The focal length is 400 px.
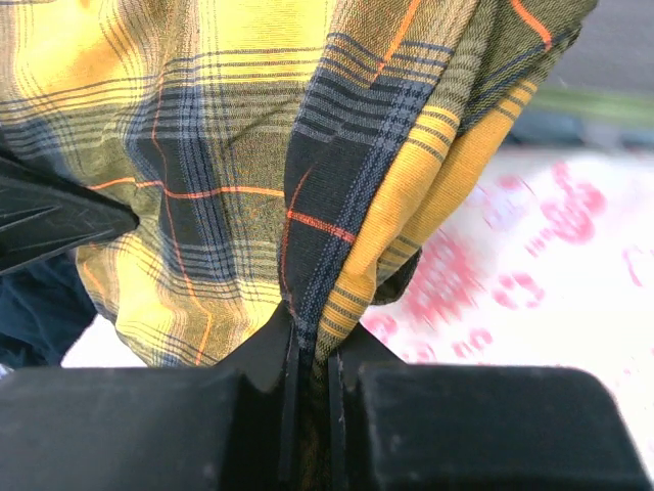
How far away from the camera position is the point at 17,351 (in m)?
0.573

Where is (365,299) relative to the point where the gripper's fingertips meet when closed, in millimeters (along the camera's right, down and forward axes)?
(12, -7, -58)

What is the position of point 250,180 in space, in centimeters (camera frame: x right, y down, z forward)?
(-2.4, -2.4, 13.7)

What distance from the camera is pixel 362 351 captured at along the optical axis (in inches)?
3.45

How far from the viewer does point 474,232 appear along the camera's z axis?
268mm

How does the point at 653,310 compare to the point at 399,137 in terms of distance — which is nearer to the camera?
the point at 399,137

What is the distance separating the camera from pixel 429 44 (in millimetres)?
87

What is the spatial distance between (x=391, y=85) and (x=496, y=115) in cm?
2.5

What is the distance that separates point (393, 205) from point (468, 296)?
21.7cm

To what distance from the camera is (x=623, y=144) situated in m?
0.237

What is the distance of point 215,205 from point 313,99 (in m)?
0.061

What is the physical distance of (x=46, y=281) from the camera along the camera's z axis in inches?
22.68

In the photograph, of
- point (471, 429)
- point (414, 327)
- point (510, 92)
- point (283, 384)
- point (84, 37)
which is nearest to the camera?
point (471, 429)

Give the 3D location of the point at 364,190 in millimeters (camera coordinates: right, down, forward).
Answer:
(9, -13, 89)

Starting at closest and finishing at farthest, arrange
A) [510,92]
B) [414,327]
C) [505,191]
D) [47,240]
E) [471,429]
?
[471,429] < [510,92] < [47,240] < [505,191] < [414,327]

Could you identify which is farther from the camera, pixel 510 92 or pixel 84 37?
pixel 84 37

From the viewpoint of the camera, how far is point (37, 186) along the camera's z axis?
0.188 m

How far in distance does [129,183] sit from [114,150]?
0.018 metres

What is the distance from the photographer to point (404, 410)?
3.2cm

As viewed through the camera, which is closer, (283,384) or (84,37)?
(283,384)

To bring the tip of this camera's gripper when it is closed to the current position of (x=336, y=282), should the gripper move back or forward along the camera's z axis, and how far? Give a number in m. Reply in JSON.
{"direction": "back", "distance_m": 0.060}

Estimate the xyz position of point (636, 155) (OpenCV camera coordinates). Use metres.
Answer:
(0.184, -0.055, 0.232)

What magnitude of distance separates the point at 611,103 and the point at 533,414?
254 mm

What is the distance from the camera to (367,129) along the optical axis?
93mm

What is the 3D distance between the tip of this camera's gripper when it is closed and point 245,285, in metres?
0.028

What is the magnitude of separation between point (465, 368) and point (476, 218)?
0.252 m

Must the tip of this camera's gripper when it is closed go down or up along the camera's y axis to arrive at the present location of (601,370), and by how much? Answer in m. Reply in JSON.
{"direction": "down", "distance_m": 0.059}
